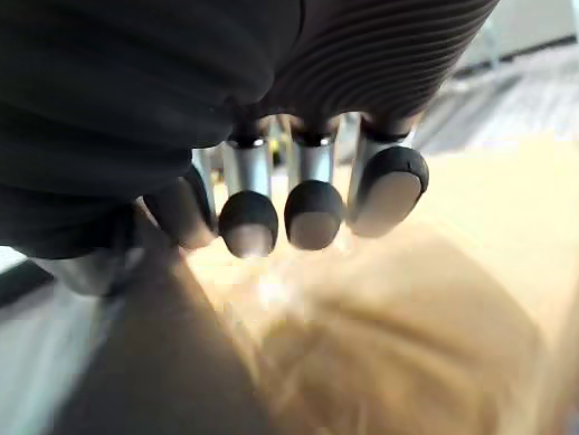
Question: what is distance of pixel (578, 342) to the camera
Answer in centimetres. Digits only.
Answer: 12.6

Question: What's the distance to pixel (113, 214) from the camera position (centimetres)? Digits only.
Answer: 7.3

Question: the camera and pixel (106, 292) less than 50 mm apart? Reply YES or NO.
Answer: NO

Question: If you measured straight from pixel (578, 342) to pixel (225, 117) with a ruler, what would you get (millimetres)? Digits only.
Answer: 145

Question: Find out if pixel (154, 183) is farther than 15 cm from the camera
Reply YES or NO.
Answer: NO

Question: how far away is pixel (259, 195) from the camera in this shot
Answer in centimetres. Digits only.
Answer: 11.3

